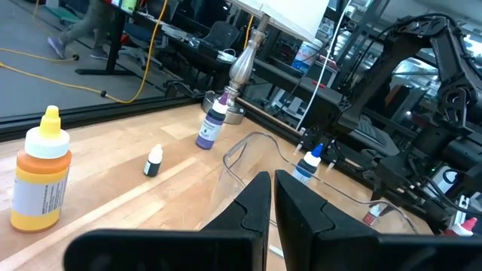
end effector lateral offset to the blue bottle at 213,123: Left by 69 mm.
end effector to the white cap at 154,158 axial: 217 mm.
gripper lateral delta to the white cap at 154,158: Left by 136 mm.
depth reading for the blue bottle at 213,123: 471 mm.
